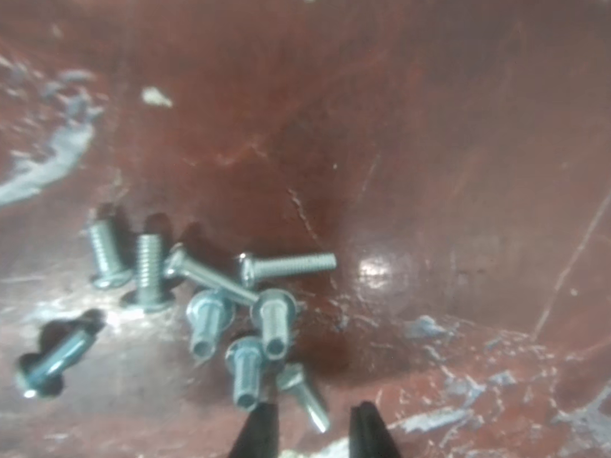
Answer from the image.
Query: Is the screws @ (289, 267) positioned less than 7 cm from the arm's fingertips?
Result: Yes.
